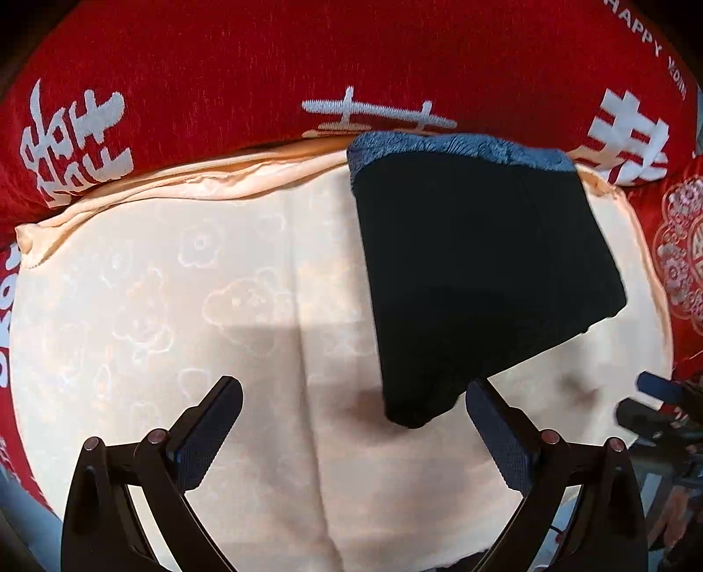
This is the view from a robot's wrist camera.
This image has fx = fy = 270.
Query: Is the black pants @ <479, 269> nearer than 13 in to the camera or not?
Result: yes
Query: Check: the peach cloth @ <175, 308> nearer than 13 in to camera?
Result: yes
Query: Which is further off, point <564, 350> or point <414, 461>? Reply in plain English.
Result: My answer is point <564, 350>.
Query: From where this photo was taken, how far away is point <176, 100>? Reply in plain English.
Result: Roughly 5.5 in from the viewpoint.
Query: Give me the depth of point <210, 232>. Reply in plain English.
Result: The depth is 8.7 in.
Query: camera to point <372, 441> distance pls
Reply in plain English.
Result: Roughly 7.7 in.
Query: how far away is point <227, 347> from the camera in this shot
Reply in plain English.
Result: Point <227, 347> sits about 7.9 in away.
Query: How far are the peach cloth @ <175, 308> and the black pants @ <479, 269> from each other? Reply in plain English.
Result: Around 9.2 in.
